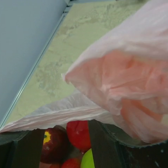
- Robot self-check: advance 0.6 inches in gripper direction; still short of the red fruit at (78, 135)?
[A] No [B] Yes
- [B]
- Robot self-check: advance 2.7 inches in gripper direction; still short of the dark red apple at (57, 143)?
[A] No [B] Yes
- [A]
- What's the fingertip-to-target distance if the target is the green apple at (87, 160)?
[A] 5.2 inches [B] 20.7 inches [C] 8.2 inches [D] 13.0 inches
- [A]
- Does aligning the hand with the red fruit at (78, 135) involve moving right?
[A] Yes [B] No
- [A]
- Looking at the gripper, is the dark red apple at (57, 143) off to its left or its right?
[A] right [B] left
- [B]
